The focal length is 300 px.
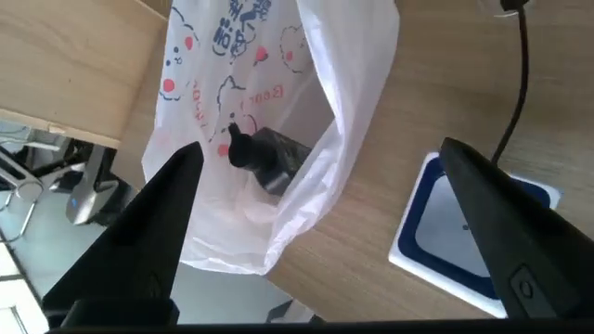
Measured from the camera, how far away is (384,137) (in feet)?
1.13

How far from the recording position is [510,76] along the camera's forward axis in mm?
294

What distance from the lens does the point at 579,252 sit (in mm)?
68

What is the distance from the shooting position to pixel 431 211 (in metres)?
0.25

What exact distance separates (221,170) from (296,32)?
0.19 meters

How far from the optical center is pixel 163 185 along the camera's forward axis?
95mm

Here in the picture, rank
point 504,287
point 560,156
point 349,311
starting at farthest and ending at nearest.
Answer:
1. point 349,311
2. point 560,156
3. point 504,287

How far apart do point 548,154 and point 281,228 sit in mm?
245

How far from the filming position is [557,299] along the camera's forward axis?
0.07 m

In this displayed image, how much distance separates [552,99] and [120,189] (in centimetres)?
178.6

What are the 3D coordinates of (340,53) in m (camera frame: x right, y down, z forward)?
(0.033, -0.084, 0.225)

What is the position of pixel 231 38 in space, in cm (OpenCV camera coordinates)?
(-6.8, -13.4, 31.7)

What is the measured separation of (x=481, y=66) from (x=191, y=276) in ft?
4.43

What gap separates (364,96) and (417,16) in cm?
16.9

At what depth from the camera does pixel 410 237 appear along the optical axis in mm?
258

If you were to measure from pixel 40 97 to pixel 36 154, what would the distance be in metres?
2.06

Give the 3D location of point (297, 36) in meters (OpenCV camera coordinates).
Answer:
(0.001, -0.164, 0.382)

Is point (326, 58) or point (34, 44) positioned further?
point (34, 44)

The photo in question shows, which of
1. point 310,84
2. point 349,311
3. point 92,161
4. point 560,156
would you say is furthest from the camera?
point 92,161

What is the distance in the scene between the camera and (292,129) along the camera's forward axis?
0.41m

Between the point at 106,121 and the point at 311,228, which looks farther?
the point at 106,121

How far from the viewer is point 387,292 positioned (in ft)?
1.01
